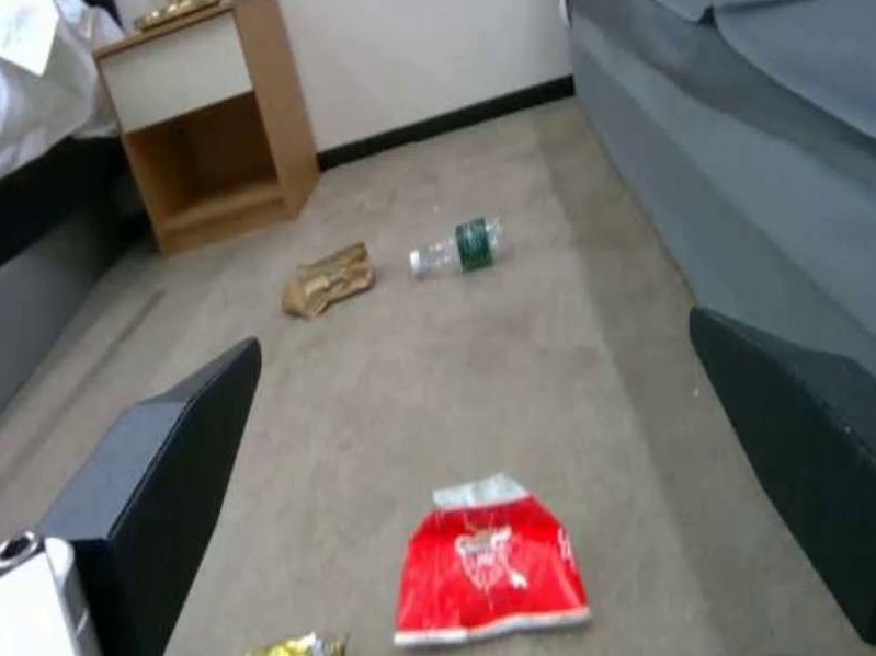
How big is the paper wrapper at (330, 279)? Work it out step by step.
Actual size ≈ 17.7 cm
Edges: (282, 304), (369, 260)
Size in the image = √((369 − 282)² + (304 − 260)²) = 97 px
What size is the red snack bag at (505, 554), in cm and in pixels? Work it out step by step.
Actual size ≈ 15.1 cm
Edges: (402, 571), (570, 544)
Size in the image = √((570 − 402)² + (571 − 544)²) = 170 px
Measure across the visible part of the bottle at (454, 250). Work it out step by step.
Actual size ≈ 17.3 cm
Edges: (410, 266), (502, 235)
Size in the image = √((502 − 410)² + (266 − 235)²) = 97 px
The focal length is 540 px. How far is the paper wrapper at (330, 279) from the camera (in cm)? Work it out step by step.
Depth = focal length × actual size ÷ size in the image = 540 × 17.7 ÷ 97 = 98.5 cm
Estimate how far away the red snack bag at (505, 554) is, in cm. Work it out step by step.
Depth = focal length × actual size ÷ size in the image = 540 × 15.1 ÷ 170 = 48.0 cm
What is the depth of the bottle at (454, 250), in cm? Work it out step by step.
Depth = focal length × actual size ÷ size in the image = 540 × 17.3 ÷ 97 = 96.3 cm
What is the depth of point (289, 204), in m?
1.46
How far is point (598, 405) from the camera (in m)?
0.64
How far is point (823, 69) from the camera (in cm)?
35.6
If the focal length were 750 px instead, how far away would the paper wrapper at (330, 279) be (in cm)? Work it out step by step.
Depth = focal length × actual size ÷ size in the image = 750 × 17.7 ÷ 97 = 136.9 cm
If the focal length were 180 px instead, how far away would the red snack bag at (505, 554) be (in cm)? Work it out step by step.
Depth = focal length × actual size ÷ size in the image = 180 × 15.1 ÷ 170 = 16.0 cm
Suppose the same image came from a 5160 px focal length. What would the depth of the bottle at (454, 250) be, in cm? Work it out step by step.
Depth = focal length × actual size ÷ size in the image = 5160 × 17.3 ÷ 97 = 920.3 cm
